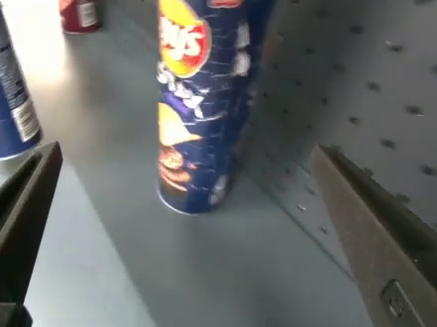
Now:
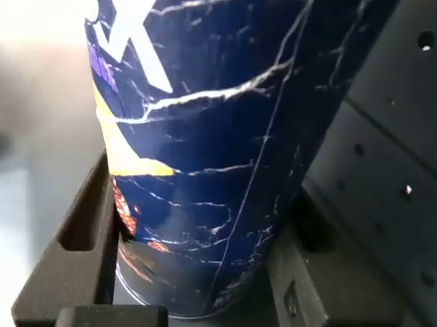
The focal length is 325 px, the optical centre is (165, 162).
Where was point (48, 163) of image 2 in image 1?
[77, 160]
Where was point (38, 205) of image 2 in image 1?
[79, 184]
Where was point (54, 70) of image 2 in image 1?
[59, 98]
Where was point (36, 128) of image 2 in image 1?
[60, 138]
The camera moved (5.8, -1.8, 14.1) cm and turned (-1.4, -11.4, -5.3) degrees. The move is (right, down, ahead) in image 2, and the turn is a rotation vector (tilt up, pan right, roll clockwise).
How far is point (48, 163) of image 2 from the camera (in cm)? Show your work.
In image 1: (77, 160)
Lens distortion: small
Without the rotation = (77, 160) rotated by (1.4, 11.4, 5.3) degrees = (144, 147)
Parallax in x = 144 - 48 = 96 px
Pixels from centre = 144 - 165 = -21 px
Depth = (focal length * move right - pixels from centre * move ahead) / parallax = (325 * 5.8 - (-21) * 14.1) / 96 = (1885 - (-296.1)) / 96 = 2181.1 / 96 = 22.7 cm
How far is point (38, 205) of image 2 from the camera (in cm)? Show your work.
In image 1: (79, 184)
Lens distortion: small
Without the rotation = (79, 184) rotated by (1.4, 11.4, 5.3) degrees = (144, 171)
Parallax in x = 144 - 38 = 106 px
Pixels from centre = 144 - 165 = -21 px
Depth = (focal length * move right - pixels from centre * move ahead) / parallax = (325 * 5.8 - (-21) * 14.1) / 106 = (1885 - (-296.1)) / 106 = 2181.1 / 106 = 20.6 cm
